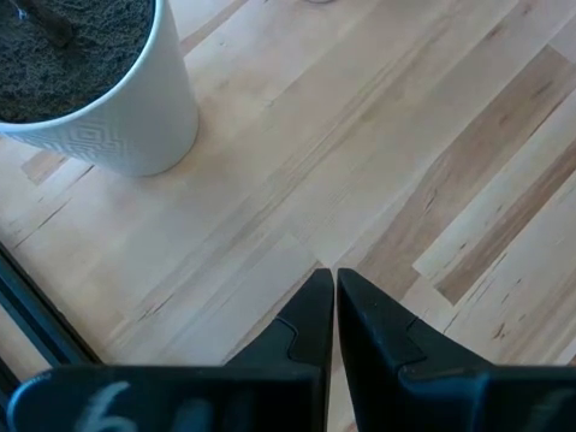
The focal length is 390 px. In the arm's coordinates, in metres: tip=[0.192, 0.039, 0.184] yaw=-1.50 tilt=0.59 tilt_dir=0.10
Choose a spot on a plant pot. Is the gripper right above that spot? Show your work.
Plant pot: at (129, 132)
Where the gripper would land: (320, 305)
Offset right in the picture ≈ -0.115 m
Offset up in the picture ≈ 0.096 m
Picture right, in the arm's axes = (cos(yaw), sin(yaw)) = (cos(-1.50), sin(-1.50)) = (0.071, -0.997)
Picture up, in the arm's axes = (-sin(yaw), cos(yaw)) = (0.997, 0.071)
Move = offset right * picture right + offset up * picture up = -0.115 * (0.071, -0.997) + 0.096 * (0.997, 0.071) = (0.088, 0.121) m
Target = tip + move = (0.192, 0.039) + (0.088, 0.121) = (0.280, 0.160) m
Length of the move = sqrt(0.088^2 + 0.121^2) = 0.150 m
Lined up (within 0.02 m)? 0.150 >= 0.02, so no
